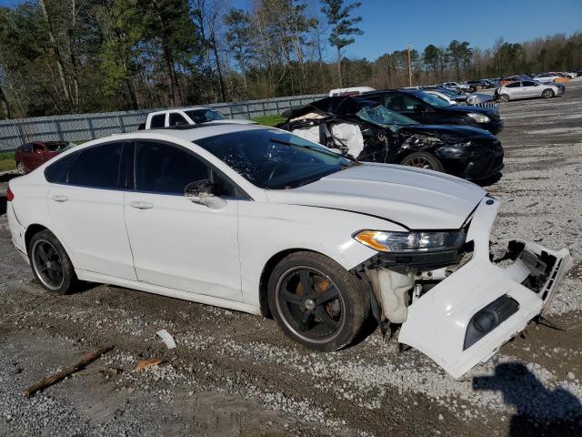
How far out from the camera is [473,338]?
2424 mm

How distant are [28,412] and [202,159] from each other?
2.06 m

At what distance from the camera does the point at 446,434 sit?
2.29m

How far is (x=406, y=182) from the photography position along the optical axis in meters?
3.43

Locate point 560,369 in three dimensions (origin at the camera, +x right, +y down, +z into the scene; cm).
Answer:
(165, 92, 270)

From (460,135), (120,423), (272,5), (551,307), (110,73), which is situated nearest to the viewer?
(120,423)

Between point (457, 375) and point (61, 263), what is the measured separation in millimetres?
3861

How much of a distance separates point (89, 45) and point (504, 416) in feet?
157

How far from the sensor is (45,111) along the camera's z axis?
39906 millimetres

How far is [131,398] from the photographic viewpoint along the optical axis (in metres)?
2.85

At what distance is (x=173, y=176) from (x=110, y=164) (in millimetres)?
801

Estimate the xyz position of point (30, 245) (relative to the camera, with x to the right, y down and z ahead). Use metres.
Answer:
(-2.75, 0.28, 4.67)

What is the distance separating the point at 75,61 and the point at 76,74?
52.0 inches

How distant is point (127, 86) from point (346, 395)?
4418cm

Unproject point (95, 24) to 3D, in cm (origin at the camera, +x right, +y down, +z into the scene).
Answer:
(-1828, -1811, 4128)

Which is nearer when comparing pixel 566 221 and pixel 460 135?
pixel 566 221

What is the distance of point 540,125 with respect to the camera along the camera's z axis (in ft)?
52.2

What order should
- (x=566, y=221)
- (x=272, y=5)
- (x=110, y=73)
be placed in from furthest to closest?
(x=272, y=5) → (x=110, y=73) → (x=566, y=221)

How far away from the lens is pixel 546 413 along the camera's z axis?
2.36 m

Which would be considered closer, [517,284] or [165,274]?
[517,284]

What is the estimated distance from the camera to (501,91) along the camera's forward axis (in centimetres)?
3434

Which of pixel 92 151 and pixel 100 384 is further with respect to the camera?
pixel 92 151

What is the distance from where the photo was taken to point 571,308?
11.0ft
